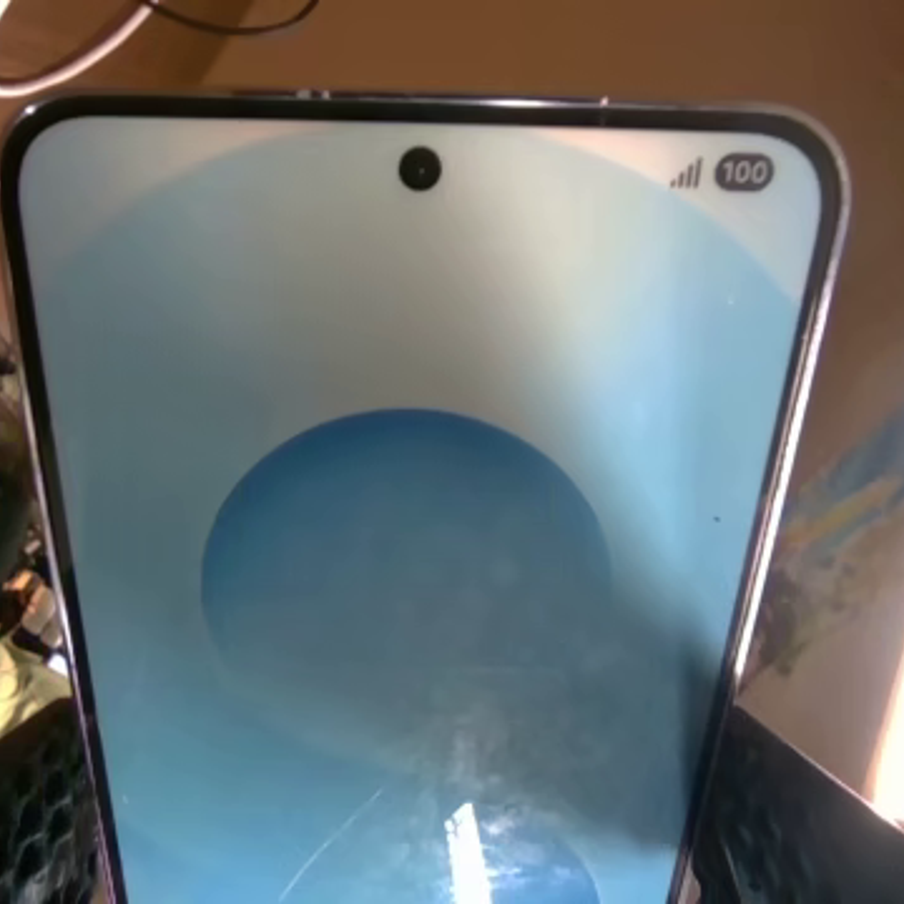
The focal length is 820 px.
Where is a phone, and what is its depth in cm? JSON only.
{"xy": [418, 325], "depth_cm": 7.2}
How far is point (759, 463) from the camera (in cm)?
7.5
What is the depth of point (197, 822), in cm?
9.4
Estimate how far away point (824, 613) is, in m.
2.254
